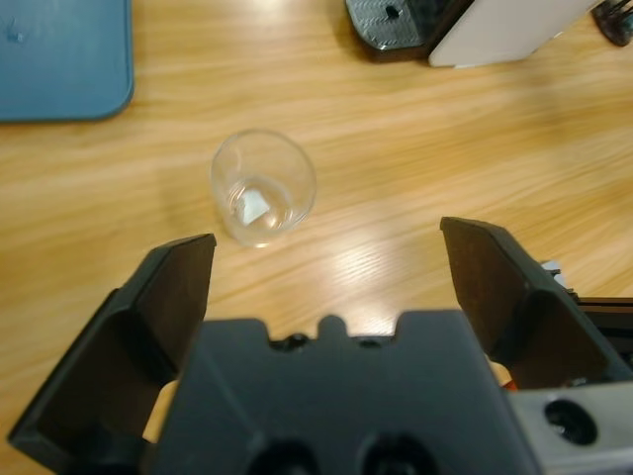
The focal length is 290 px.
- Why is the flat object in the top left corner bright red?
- The flat object in the top left corner is blue, not red.
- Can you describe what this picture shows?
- A dark gripper with two open jaws is over a wooden table that holds a clear cup, part of a blue flat object, and some black and white items near the edges.
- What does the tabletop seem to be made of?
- Light-colored wood
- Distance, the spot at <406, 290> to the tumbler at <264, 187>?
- about 18.2cm
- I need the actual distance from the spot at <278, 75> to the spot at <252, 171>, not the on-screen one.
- about 10.7cm
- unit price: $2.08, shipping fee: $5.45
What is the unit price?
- $2.08
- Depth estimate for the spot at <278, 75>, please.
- about 29.9cm
